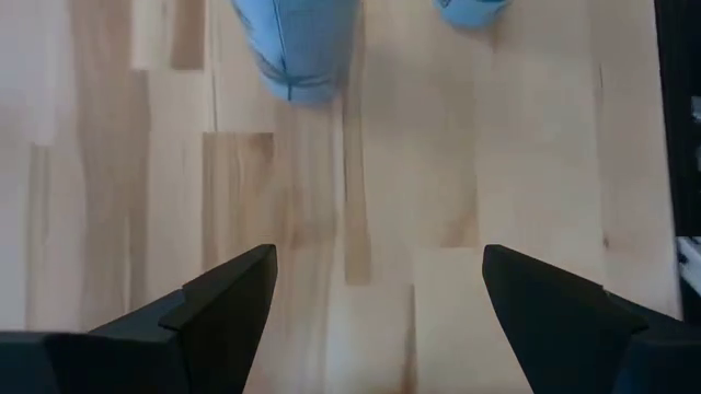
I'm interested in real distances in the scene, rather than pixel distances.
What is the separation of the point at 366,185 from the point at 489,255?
12.7cm

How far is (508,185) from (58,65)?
0.958 feet

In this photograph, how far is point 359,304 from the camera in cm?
22.0

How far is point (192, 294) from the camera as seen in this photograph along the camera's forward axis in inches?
2.78

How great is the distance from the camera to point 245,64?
0.734 feet

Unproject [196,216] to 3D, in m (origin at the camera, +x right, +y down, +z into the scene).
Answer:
(-0.095, 0.010, 0.215)

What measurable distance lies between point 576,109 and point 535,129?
0.034 meters

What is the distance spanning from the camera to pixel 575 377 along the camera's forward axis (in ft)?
0.229

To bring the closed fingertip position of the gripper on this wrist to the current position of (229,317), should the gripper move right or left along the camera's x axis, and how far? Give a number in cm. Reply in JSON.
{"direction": "left", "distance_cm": 3.6}

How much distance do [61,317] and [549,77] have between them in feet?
1.123

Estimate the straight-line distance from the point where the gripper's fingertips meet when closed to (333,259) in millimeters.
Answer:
114

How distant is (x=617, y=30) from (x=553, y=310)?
266 millimetres

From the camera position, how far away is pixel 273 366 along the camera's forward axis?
21.3 centimetres

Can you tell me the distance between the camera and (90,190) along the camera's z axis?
211 millimetres

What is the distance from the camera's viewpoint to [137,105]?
0.216 meters

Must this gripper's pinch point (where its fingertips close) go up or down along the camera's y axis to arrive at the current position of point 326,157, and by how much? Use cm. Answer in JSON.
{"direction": "up", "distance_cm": 4.6}

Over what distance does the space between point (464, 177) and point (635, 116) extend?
132mm

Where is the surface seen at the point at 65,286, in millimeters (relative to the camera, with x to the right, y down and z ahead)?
(-169, 51, 206)

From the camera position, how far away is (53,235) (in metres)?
0.207

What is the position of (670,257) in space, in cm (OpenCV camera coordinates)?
(21.7, 3.9, 23.9)

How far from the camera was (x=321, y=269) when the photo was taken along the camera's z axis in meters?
0.219

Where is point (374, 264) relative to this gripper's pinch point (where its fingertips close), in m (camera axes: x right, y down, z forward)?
(0.003, 0.021, 0.113)
